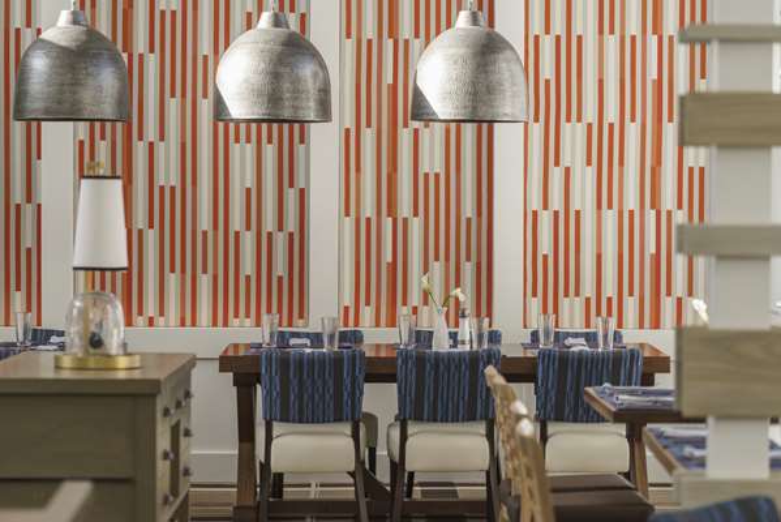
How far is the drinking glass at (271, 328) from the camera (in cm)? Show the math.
Opposite edges: (271, 313), (268, 347)
True span: about 16.5 cm
Span in the image = sqrt((271 - 268)^2 + (347 - 313)^2) = 34 px
Focal length: about 2520 px
Distance from the camera = focal length * true span / span in the image = 2520 * 16.5 / 34 = 1222.9 cm
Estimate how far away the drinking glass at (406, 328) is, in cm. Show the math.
Opposite edges: (406, 313), (406, 347)
True span: about 16.5 cm
Span in the image = 347 - 313 = 34 px
Distance from the camera = focal length * true span / span in the image = 2520 * 16.5 / 34 = 1222.9 cm
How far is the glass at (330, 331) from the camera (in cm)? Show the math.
Opposite edges: (330, 316), (330, 350)
True span: about 15.8 cm
Span in the image = 350 - 316 = 34 px
Distance from the camera = focal length * true span / span in the image = 2520 * 15.8 / 34 = 1171.1 cm
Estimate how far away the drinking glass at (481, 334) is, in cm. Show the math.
Opposite edges: (480, 316), (480, 348)
True span: about 15.0 cm
Span in the image = 348 - 316 = 32 px
Distance from the camera = focal length * true span / span in the image = 2520 * 15.0 / 32 = 1181.2 cm
